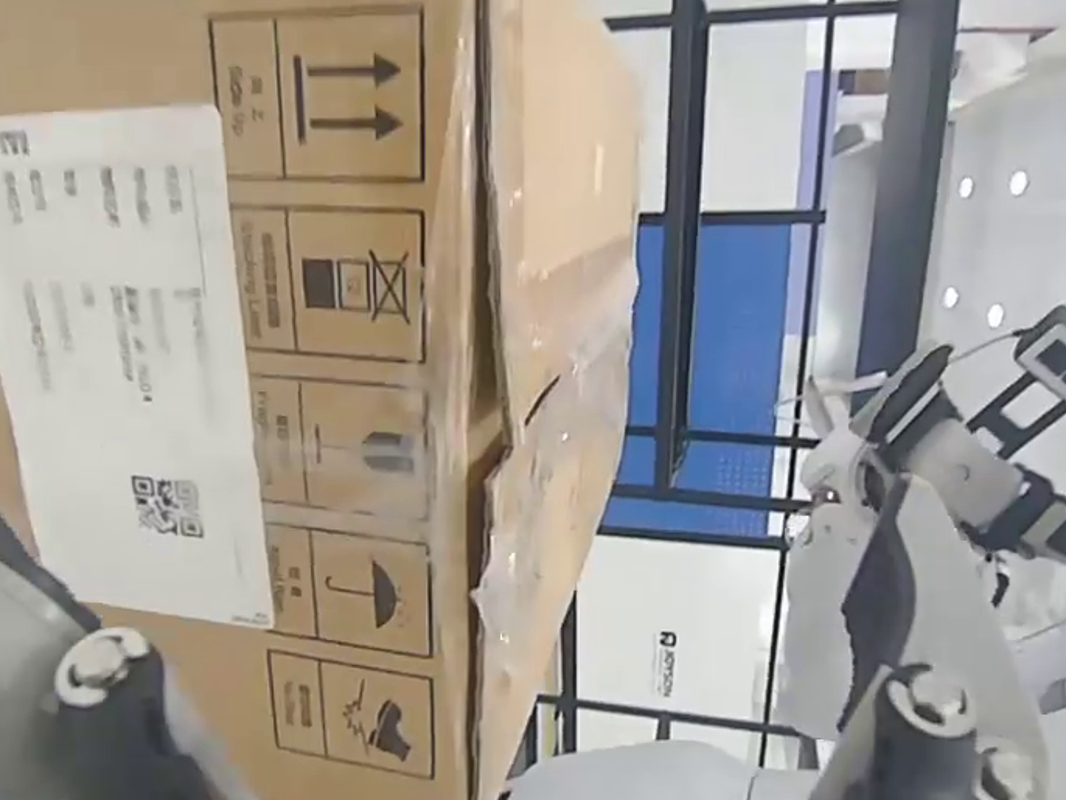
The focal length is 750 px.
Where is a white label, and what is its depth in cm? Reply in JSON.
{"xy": [111, 353], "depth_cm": 18.7}
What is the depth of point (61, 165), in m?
0.17
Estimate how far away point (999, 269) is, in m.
5.39
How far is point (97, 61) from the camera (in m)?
0.16
